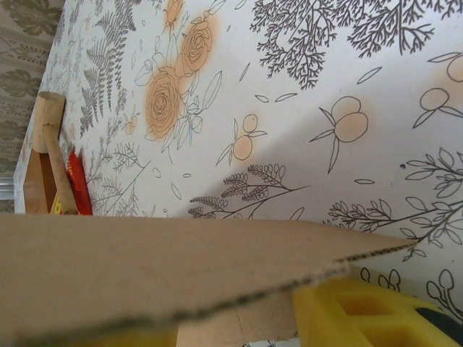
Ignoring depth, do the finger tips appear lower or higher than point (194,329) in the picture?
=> Higher
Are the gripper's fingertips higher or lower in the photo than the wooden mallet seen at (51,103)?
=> Lower
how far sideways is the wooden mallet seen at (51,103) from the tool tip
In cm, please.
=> 20.9 centimeters left
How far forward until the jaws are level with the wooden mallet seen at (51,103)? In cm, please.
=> Approx. 25.7 centimeters
